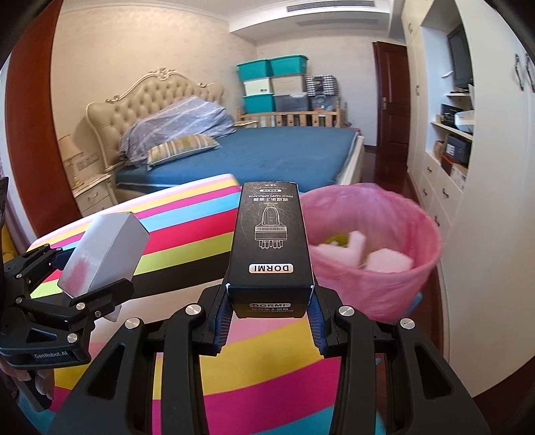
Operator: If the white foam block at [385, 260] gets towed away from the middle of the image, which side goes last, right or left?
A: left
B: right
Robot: A
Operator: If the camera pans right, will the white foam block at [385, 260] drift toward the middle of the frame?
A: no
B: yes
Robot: B
